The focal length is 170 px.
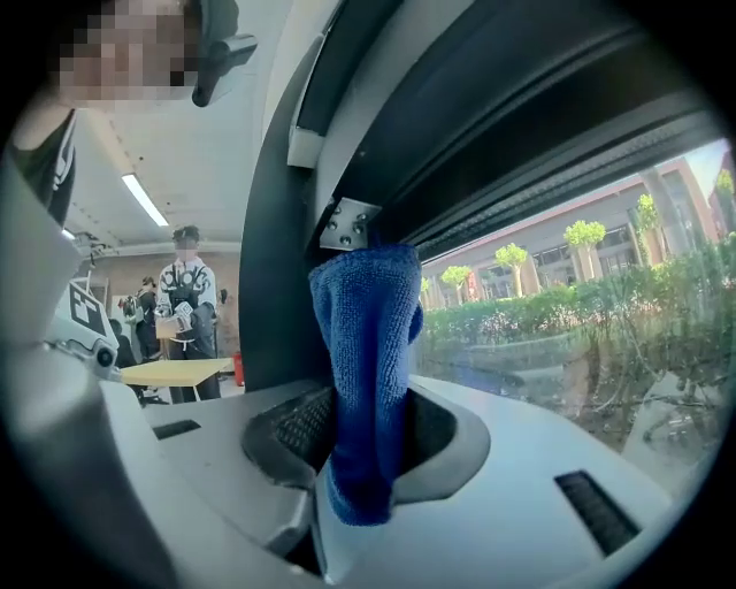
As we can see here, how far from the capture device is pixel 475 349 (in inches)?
4.77

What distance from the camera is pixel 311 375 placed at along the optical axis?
0.112 metres

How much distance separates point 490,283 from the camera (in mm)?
107

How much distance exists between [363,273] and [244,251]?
88 mm

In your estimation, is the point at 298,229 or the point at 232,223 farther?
the point at 232,223

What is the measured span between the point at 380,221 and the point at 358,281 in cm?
7.4

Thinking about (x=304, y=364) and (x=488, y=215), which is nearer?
(x=488, y=215)

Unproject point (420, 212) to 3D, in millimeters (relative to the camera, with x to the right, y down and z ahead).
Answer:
(34, -51, 105)

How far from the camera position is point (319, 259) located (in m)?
0.128

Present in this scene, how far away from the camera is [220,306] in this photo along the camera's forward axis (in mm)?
2580

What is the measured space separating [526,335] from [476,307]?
0.131 ft

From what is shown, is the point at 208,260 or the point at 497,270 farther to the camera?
the point at 208,260

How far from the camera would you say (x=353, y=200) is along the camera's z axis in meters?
0.110

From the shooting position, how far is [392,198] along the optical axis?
108 millimetres

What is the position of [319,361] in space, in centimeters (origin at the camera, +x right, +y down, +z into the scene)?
(-3.5, 5.1, 11.6)

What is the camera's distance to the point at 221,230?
103.79 inches

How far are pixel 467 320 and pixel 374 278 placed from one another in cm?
9.3

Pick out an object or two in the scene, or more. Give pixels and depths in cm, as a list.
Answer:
- cloth [366, 335]: 7.5 cm
